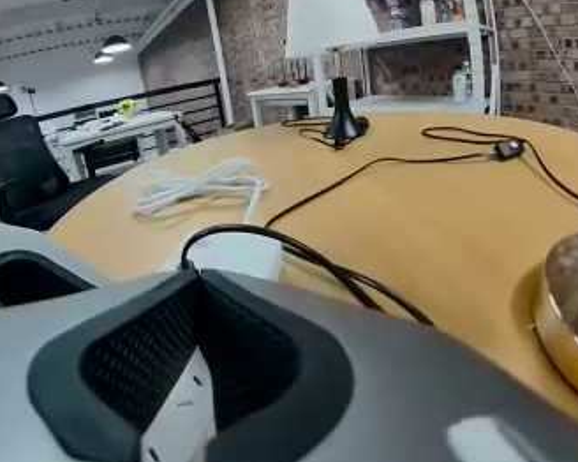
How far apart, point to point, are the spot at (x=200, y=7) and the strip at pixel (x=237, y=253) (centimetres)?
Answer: 380
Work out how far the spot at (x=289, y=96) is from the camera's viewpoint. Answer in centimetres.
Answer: 174
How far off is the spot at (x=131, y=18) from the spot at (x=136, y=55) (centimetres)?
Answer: 68
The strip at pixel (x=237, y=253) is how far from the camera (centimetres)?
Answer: 22
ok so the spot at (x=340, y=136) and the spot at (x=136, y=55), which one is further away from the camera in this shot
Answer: spot at (x=136, y=55)
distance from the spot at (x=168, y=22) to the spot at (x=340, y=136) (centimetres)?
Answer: 444
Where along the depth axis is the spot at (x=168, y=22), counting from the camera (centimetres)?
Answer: 305
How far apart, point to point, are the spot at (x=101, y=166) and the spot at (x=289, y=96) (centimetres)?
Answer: 225
